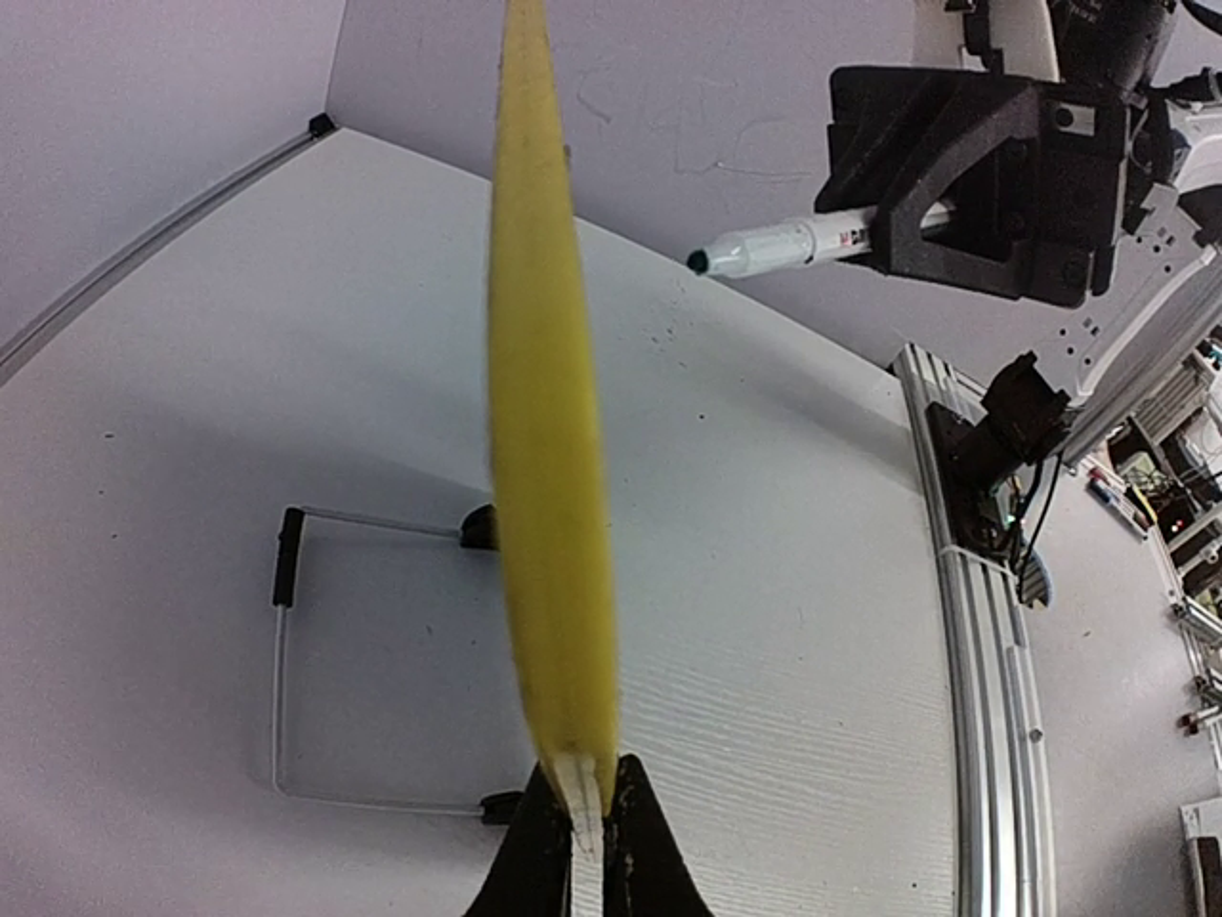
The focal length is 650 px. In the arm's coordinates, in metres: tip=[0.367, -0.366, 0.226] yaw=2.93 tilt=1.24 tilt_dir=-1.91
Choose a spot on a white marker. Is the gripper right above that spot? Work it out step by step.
White marker: pixel (825, 237)
Going straight down, the gripper lands at: (435, 884)
Offset right in the image ≈ 0.026 m
Offset up in the image ≈ 0.081 m
Image right, in the arm's axes = (cos(yaw), sin(yaw)) = (cos(2.93), sin(2.93)) = (-0.978, 0.210)
Image up, in the arm's axes = (-sin(yaw), cos(yaw)) = (-0.210, -0.978)
Move = offset right × image right + offset up × image up = 0.026 × (-0.978, 0.210) + 0.081 × (-0.210, -0.978) = (-0.042, -0.074) m
Goal = tip + move = (0.367, -0.366) + (-0.042, -0.074) = (0.325, -0.440) m
Distance to move = √((-0.042)² + (-0.074)²) = 0.085 m
Lined up (within 0.02 m)? 0.085 ≥ 0.02, so no
